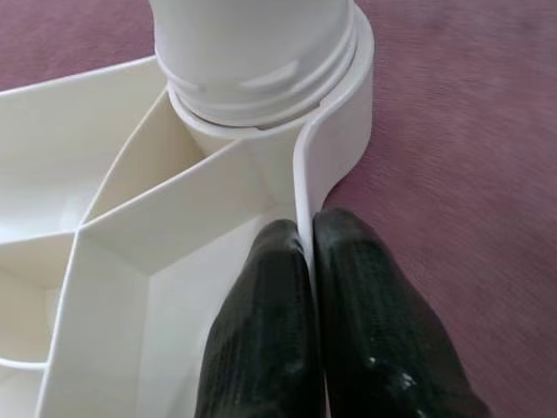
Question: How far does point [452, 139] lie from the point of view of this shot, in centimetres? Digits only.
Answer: 14.3

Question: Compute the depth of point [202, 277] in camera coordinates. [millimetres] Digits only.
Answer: 153

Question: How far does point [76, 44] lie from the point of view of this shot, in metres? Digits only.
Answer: 0.253

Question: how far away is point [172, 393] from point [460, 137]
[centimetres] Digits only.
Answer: 12.4

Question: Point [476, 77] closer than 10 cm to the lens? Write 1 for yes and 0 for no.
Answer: 0

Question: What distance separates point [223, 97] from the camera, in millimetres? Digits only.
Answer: 116

